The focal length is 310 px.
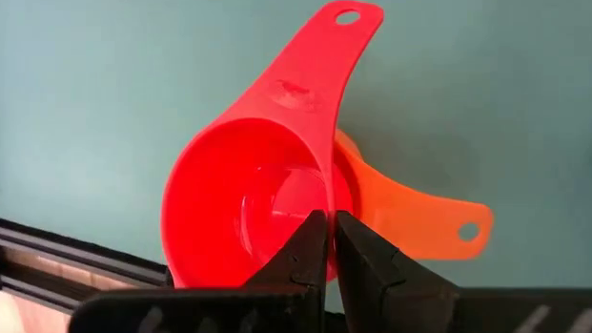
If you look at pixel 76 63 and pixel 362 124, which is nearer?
pixel 362 124

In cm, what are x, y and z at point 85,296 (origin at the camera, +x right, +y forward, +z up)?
(-19.2, 28.2, -11.9)

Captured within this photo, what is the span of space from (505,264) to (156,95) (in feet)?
0.816

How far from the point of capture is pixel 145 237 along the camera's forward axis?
249 millimetres

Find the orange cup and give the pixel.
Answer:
(414, 217)

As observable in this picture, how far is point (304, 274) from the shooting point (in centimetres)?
6.2

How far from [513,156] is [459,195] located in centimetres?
3.3

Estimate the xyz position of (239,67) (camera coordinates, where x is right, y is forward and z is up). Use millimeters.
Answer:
(-36, 199, 63)

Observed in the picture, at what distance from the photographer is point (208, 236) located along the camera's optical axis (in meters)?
0.132

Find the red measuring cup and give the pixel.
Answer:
(244, 190)

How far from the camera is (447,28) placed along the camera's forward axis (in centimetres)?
15.8

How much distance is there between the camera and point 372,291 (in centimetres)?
6.3

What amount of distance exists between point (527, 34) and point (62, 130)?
0.328 meters

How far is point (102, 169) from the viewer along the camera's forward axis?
0.252 meters

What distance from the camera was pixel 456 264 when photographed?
0.178 meters

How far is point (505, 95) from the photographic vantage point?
6.12 inches

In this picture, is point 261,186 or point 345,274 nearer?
point 345,274

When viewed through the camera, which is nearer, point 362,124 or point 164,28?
point 362,124

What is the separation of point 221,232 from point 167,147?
119 millimetres
